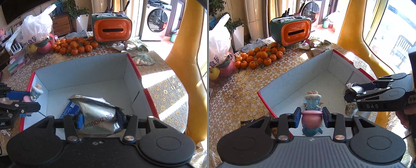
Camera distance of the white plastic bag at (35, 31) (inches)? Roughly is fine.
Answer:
13
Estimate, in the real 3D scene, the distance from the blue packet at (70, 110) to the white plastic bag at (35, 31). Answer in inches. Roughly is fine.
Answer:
16
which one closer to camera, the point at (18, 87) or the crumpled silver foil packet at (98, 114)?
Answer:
crumpled silver foil packet at (98, 114)
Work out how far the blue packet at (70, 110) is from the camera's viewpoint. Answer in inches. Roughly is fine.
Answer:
10
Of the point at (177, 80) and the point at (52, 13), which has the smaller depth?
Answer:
point at (177, 80)
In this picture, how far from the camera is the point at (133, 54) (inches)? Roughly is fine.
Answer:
14
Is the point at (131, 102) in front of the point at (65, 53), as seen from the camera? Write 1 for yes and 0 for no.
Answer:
1
